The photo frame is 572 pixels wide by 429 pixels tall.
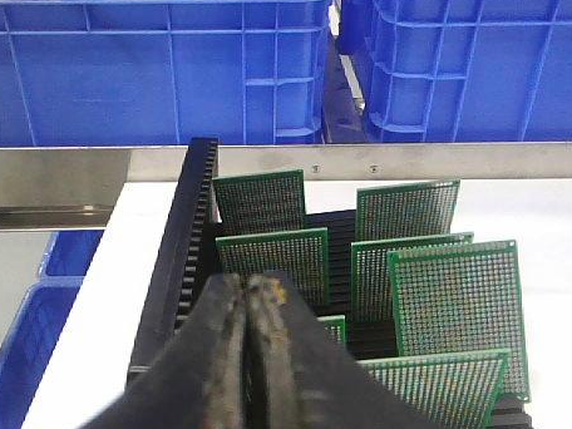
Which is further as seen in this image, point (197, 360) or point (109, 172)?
point (109, 172)

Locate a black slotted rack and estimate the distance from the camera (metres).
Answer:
(187, 241), 0.323 metres

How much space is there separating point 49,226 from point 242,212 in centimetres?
29.8

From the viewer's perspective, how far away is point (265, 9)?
51.1 cm

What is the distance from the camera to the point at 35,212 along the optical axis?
62.5 cm

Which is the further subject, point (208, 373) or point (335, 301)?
point (335, 301)

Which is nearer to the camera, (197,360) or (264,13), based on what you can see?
(197,360)

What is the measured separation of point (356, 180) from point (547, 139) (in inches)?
7.39

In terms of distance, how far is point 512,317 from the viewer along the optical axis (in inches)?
12.18

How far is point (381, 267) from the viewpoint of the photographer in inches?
13.11

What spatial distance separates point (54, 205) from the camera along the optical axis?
0.606 m

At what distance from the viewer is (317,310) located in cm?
38.1

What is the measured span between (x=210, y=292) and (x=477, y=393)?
193 millimetres

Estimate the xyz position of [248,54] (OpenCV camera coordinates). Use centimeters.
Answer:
(-3.3, -14.2, 53.8)

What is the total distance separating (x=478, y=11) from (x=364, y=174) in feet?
0.588

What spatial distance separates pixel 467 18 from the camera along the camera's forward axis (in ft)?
1.747

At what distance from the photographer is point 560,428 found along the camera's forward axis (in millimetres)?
345

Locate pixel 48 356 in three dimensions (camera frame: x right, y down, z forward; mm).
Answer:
(-390, 233, 1007)
